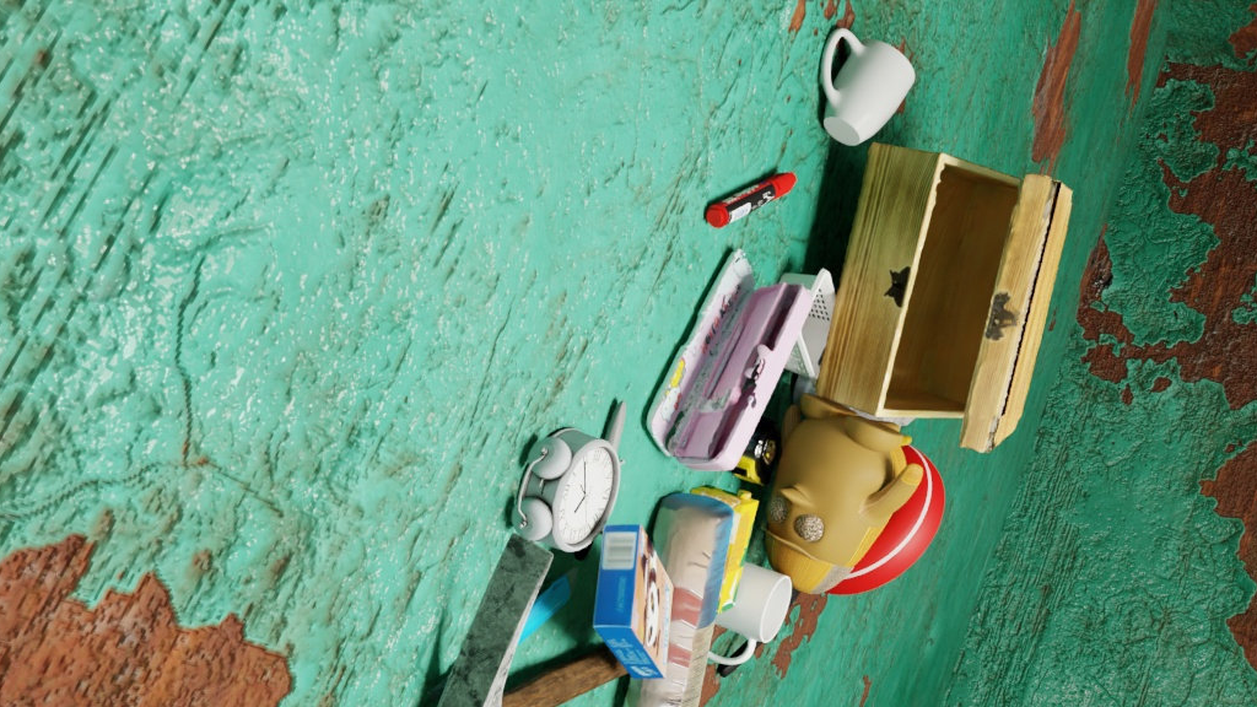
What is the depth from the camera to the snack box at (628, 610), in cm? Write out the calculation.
Edge pixels: (639, 525), (627, 672)
Actual size parallel to the image plane ≈ 12.3 cm
Size in the image = √((639 − 627)² + (672 − 525)²) = 147 px
Focal length ≈ 1130 px
Depth = focal length × actual size / size in the image = 1130 × 12.3 / 147 = 94.6 cm
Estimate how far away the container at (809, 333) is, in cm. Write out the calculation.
Edge pixels: (806, 274), (813, 382)
Actual size parallel to the image plane ≈ 11.7 cm
Size in the image = √((813 − 806)² + (382 − 274)²) = 108 px
Depth = focal length × actual size / size in the image = 1130 × 11.7 / 108 = 122.4 cm
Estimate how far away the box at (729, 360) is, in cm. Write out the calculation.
Edge pixels: (786, 282), (688, 468)
Actual size parallel to the image plane ≈ 19.3 cm
Size in the image = √((786 − 688)² + (468 − 282)²) = 210 px
Depth = focal length × actual size / size in the image = 1130 × 19.3 / 210 = 103.9 cm
